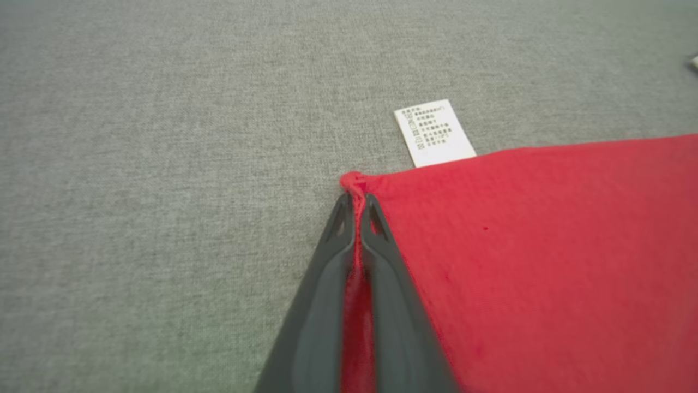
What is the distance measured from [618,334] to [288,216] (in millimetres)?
117

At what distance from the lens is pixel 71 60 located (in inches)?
4.90

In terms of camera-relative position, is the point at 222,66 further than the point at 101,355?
Yes

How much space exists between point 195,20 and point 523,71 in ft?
0.585

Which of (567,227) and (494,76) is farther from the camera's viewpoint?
(494,76)

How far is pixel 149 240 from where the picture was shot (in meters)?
0.090

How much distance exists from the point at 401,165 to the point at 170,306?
0.309 ft

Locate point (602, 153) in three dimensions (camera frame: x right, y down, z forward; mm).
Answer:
(114, -15, 116)

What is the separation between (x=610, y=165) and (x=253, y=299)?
0.154m

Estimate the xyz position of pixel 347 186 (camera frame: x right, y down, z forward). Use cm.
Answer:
(-0.1, 0.0, 9.9)

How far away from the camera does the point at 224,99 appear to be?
0.383 feet

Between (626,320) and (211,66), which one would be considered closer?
(626,320)

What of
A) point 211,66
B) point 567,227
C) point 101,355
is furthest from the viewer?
point 211,66

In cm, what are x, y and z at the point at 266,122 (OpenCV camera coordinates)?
(-3.5, -2.8, 11.3)

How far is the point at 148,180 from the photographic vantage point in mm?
99

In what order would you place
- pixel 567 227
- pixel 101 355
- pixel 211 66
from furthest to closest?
pixel 211 66, pixel 567 227, pixel 101 355

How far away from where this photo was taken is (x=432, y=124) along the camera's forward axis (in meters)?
0.117

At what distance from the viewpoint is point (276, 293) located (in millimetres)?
86

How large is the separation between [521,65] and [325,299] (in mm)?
156

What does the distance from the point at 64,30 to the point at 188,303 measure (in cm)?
16.9

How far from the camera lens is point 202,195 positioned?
0.321ft

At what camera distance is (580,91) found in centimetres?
13.5

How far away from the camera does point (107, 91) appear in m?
0.116
